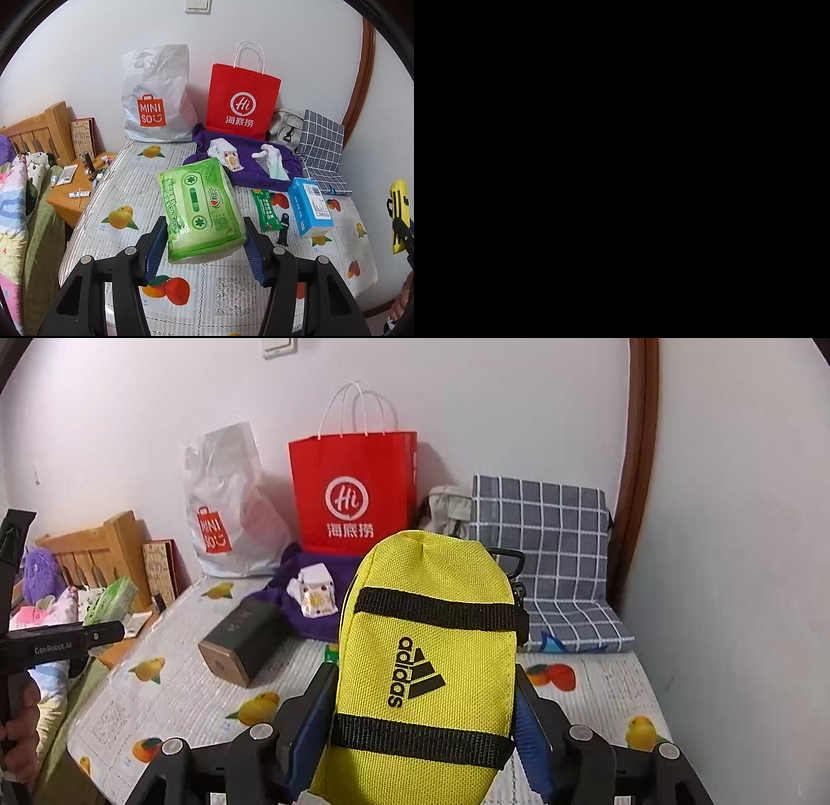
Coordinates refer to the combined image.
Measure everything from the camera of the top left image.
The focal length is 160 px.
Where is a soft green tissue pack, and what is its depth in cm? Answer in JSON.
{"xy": [200, 206], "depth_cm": 10.6}
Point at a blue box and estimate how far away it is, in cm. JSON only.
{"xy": [309, 206], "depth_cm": 32.1}
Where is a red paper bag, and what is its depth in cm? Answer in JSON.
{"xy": [241, 101], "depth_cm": 46.3}
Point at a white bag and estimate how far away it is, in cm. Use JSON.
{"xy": [154, 103], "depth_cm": 39.2}
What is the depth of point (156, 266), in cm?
8.0
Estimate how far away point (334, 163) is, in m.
0.516
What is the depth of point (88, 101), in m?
0.546
